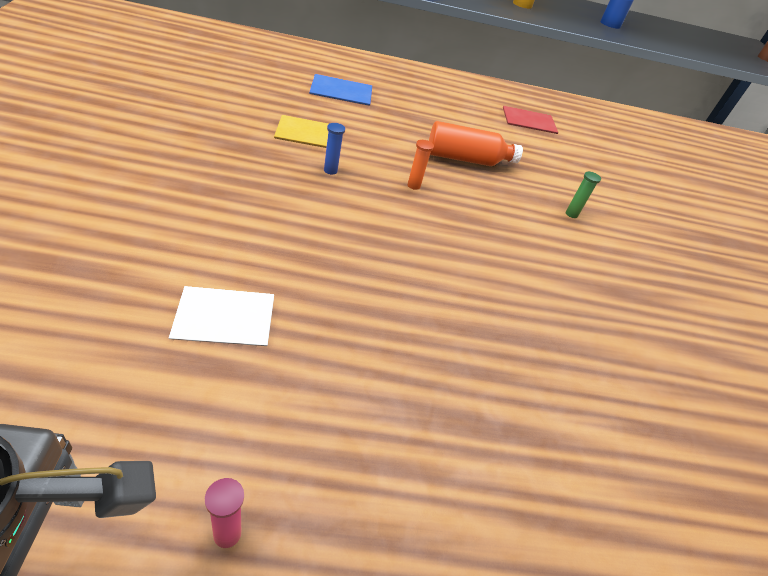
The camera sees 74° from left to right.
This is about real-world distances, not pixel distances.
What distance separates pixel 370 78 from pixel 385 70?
0.249ft

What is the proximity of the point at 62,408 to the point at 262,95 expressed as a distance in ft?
2.58

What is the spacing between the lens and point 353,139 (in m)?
1.05

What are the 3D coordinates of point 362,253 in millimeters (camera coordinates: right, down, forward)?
(-34, -55, 813)

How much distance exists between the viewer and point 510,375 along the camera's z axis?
69.7cm

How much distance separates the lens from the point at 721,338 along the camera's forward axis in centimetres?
83.4

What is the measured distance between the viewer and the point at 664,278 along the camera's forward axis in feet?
3.02

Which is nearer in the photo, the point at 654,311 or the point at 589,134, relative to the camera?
the point at 654,311

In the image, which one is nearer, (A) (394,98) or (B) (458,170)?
(B) (458,170)

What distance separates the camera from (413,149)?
1071mm

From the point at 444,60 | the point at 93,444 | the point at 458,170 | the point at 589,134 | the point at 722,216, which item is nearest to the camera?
the point at 93,444

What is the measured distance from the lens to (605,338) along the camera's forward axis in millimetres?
783

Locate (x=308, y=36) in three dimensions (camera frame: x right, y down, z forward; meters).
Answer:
(-0.380, -1.265, 2.572)

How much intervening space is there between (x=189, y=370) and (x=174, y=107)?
2.074ft

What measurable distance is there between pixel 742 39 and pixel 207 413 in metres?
2.94

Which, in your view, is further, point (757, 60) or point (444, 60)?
point (444, 60)

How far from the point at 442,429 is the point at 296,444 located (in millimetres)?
175

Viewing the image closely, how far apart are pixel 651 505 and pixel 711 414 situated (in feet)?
0.66

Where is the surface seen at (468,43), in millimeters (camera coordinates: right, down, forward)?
(425, -1230, 2571)

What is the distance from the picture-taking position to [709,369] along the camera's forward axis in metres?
0.78

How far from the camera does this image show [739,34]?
8.206 feet

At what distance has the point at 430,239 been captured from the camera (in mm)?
871

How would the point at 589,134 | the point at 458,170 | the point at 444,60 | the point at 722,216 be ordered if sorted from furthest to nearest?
the point at 444,60 → the point at 589,134 → the point at 722,216 → the point at 458,170
